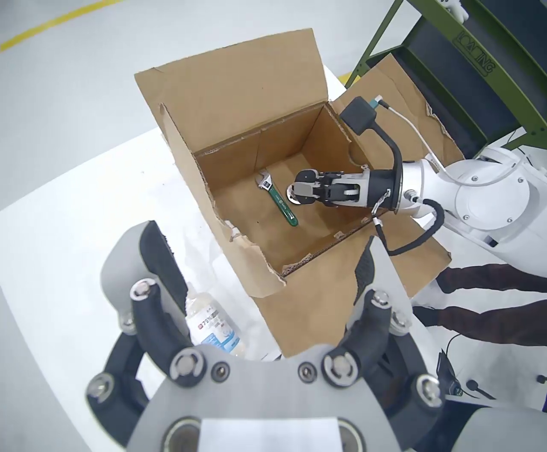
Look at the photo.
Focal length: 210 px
Can you tell me whether the spot at (163, 81) or the spot at (205, 296) is closer to the camera?
Answer: The spot at (163, 81).
Guess how far the spot at (226, 99) is from the lens.
Answer: 11.8 in.
Say the depth of the spot at (235, 48).
Answer: 10.9 in.
how far is it the spot at (328, 52) to the spot at (226, 99)
Answer: 71.3 in.
